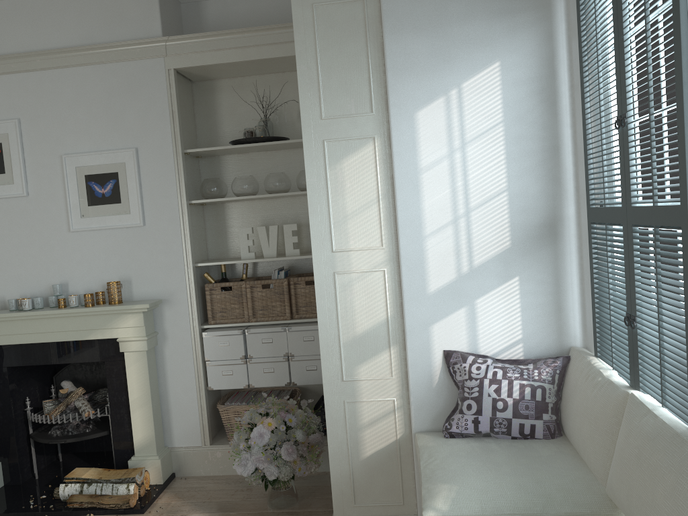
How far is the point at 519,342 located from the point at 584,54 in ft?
4.06

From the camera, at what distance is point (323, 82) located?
8.86ft

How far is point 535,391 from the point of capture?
2.48 metres

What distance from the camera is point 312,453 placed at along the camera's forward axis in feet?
10.8

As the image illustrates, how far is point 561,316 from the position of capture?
2.64 meters

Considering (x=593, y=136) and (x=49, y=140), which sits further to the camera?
(x=49, y=140)

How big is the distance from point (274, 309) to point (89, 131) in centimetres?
165

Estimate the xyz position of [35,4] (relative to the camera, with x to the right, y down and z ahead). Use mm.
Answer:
(-1965, -1614, 3792)

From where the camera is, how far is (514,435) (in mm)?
2471

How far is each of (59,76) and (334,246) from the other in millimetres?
2352

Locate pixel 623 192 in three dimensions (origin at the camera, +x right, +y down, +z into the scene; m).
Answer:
(0.95, -0.22, 2.01)

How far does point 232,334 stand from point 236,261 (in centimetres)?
46

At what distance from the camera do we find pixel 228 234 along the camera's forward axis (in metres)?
4.17

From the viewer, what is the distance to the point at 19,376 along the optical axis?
3995 mm

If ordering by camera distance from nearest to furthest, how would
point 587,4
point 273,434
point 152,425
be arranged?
point 587,4 < point 273,434 < point 152,425

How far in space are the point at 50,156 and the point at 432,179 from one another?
8.57 ft

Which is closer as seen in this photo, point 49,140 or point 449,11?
point 449,11

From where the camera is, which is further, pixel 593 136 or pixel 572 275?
pixel 572 275

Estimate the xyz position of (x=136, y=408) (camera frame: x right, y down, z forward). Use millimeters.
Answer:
(-1317, 955, 3773)

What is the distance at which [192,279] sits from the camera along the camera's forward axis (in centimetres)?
382

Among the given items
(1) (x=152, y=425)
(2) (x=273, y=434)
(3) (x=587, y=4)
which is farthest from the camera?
(1) (x=152, y=425)

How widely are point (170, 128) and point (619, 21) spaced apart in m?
2.71

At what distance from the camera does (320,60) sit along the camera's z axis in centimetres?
269
